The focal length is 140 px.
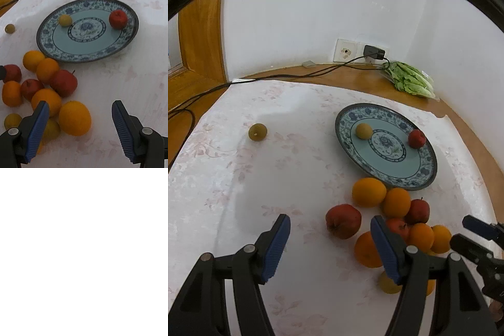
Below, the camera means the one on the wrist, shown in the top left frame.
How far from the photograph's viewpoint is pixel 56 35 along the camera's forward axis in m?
0.24

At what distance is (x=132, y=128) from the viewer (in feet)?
0.28

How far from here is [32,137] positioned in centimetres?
8.1

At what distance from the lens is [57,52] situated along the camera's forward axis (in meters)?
0.21

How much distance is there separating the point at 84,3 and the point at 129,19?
0.357 feet

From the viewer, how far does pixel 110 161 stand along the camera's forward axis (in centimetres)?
13.4

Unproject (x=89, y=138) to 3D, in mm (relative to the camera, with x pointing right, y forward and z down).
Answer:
(6, 151, 60)

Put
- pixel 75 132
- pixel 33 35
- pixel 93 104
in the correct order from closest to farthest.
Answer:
pixel 75 132 → pixel 93 104 → pixel 33 35

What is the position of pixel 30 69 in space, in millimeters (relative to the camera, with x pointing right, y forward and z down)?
(-78, 199, -20)

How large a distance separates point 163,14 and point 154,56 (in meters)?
0.11

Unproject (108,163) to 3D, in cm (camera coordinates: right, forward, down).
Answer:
(2.5, 13.3, 8.5)

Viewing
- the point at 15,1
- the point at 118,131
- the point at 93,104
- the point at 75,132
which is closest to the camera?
the point at 118,131

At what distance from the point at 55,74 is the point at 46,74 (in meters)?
0.01

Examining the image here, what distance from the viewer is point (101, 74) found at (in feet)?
0.62

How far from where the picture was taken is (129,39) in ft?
0.61

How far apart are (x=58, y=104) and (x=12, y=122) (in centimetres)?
6.5

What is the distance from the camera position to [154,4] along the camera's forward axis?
24.3 cm

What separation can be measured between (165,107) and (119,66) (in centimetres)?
8.2

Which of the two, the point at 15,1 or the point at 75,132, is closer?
the point at 75,132

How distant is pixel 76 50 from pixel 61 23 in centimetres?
7.2

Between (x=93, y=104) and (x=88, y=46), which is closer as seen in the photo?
(x=93, y=104)

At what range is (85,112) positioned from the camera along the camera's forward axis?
0.472 ft

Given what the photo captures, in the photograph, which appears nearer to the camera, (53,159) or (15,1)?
(53,159)
